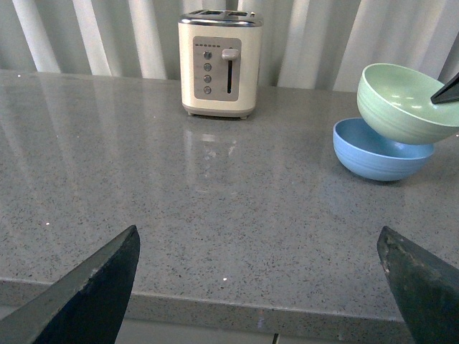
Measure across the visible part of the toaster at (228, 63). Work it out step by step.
Real size ≈ 14.1 cm
Opposite edges: (180, 60), (258, 65)
Apparent size = √((258 - 180)² + (65 - 60)²) = 78 px
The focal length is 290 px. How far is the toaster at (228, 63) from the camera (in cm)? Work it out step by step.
Distance from the camera = focal length · real size / apparent size = 290 · 14.1 / 78 = 52.4 cm
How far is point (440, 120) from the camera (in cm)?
38.3
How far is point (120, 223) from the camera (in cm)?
31.2
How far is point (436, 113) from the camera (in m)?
0.391
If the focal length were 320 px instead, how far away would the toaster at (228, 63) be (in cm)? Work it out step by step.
Distance from the camera = focal length · real size / apparent size = 320 · 14.1 / 78 = 57.8 cm
